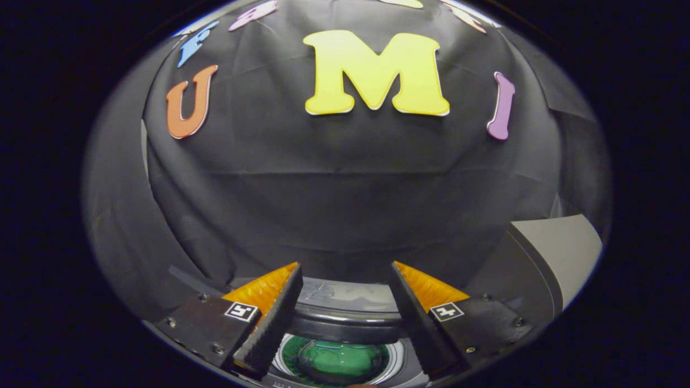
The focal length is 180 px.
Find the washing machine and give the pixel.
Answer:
[344, 322]

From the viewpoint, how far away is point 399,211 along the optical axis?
1.098ft

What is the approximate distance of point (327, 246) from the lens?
369mm

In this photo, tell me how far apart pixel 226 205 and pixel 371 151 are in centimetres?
35.6

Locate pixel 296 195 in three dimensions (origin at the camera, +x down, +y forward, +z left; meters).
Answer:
(0.002, 0.335, 0.092)

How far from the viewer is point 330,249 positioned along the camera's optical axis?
37.0 cm

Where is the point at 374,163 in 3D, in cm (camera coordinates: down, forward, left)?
(-5.9, 30.0, -5.1)

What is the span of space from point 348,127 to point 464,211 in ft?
1.053

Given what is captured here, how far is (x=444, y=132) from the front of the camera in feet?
0.903

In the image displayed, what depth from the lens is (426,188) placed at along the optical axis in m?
0.317

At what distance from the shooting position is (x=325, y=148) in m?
0.294

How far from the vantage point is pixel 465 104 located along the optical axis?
246 mm

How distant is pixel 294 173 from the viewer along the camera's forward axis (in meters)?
0.319

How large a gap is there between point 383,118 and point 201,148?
0.403m

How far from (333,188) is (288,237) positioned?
0.167 m
